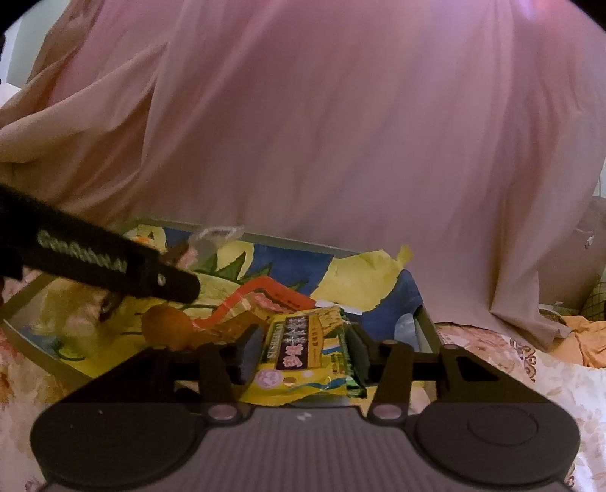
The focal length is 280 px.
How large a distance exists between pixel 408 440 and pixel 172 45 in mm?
389

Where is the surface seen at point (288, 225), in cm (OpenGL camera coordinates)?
(-2.2, 5.0, -37.0)

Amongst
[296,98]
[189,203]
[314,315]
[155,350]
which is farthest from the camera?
[189,203]

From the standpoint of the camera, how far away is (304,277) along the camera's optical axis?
324 millimetres

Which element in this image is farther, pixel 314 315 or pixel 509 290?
pixel 509 290

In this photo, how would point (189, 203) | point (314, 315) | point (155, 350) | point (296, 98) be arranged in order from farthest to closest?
point (189, 203), point (296, 98), point (314, 315), point (155, 350)

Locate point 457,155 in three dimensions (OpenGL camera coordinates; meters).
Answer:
(0.215, 0.153, -0.335)

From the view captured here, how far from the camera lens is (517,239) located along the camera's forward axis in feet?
1.202

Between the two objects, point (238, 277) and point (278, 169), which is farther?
point (278, 169)

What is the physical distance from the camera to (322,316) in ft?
0.474

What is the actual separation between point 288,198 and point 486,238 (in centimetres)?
34.0

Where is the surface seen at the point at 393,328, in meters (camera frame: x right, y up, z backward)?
(0.078, -0.058, -0.237)

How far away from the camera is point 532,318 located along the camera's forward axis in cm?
35.4

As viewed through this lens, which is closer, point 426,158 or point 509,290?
point 426,158

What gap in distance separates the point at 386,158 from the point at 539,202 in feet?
0.907

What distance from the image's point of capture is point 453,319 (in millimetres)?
374

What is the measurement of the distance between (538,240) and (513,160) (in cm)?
14.3

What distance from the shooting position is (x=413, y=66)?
27.1 cm

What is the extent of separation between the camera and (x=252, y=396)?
0.350 feet

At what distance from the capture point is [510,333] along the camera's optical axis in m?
0.346

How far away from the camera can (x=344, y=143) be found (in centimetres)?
33.0

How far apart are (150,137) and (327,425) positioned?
0.350 meters

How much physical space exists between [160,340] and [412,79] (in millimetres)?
380
